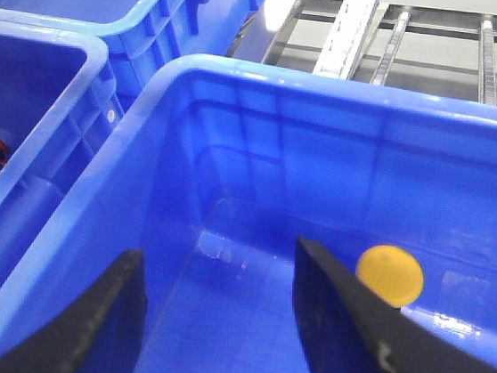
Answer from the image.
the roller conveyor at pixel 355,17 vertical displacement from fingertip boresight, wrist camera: Up by 5 cm
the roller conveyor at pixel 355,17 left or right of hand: Right
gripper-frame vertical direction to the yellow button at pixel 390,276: Down
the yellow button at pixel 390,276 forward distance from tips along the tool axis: 12 cm
